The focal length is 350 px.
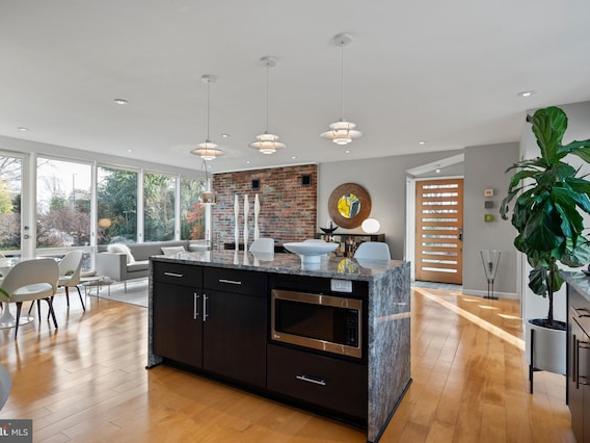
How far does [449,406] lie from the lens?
2421 mm

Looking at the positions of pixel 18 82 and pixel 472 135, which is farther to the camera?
pixel 472 135

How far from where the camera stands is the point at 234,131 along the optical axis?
5092 mm

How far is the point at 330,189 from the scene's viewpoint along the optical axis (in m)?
7.62

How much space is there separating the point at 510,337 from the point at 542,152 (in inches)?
91.8

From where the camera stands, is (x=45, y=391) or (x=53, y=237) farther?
(x=53, y=237)

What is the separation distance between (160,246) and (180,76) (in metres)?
4.92

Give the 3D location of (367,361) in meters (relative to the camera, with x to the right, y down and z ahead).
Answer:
(0.41, 0.80, 2.03)

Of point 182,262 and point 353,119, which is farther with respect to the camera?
point 353,119

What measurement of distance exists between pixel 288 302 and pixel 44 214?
5697 mm

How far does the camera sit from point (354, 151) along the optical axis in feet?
21.3

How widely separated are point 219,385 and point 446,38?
3.01 meters

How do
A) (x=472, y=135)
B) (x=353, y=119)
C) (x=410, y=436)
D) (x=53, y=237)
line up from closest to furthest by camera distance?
(x=410, y=436) < (x=353, y=119) < (x=472, y=135) < (x=53, y=237)

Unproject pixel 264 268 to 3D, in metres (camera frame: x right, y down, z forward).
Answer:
(-0.21, 0.32, 2.37)

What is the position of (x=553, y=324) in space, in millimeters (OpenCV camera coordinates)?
(1865, 747, 2558)

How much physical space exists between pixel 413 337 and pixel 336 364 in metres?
2.08

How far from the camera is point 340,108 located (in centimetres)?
402

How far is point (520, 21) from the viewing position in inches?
88.2

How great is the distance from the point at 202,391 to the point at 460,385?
1.97 meters

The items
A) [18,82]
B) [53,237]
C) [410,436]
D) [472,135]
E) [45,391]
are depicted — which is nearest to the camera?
[410,436]

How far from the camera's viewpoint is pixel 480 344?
11.9ft

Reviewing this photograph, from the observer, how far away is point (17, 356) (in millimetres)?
3186

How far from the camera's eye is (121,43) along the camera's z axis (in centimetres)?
253
